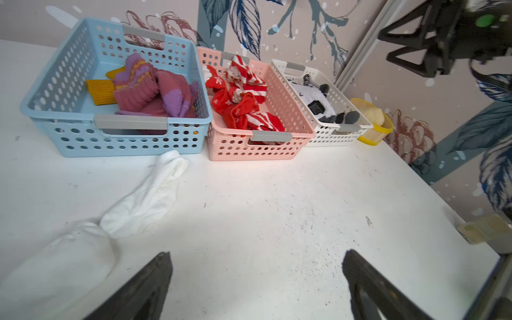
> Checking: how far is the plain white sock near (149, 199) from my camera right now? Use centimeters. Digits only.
23.8
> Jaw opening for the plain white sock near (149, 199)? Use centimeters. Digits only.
5.4
